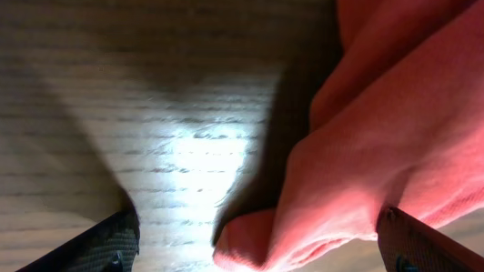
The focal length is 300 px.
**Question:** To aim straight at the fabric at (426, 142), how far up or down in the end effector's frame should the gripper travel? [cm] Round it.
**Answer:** 4cm up

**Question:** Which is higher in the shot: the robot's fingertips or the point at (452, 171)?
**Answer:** the point at (452, 171)

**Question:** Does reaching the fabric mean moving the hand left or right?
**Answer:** right

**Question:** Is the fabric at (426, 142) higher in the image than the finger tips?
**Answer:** yes

